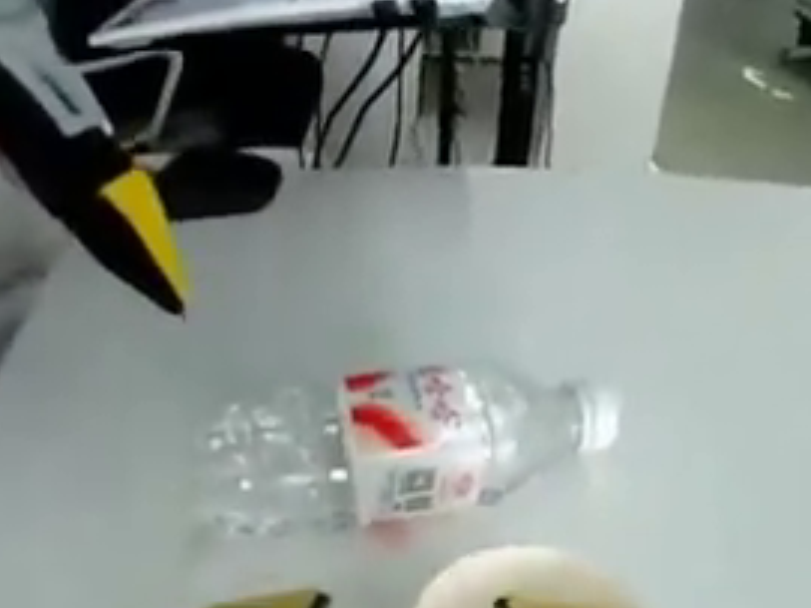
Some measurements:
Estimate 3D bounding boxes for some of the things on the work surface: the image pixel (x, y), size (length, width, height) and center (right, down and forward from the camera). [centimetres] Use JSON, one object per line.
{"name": "clear plastic bottle", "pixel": [372, 447], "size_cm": [17.2, 4.5, 5.6], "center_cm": [0.3, 6.4, 24.6]}

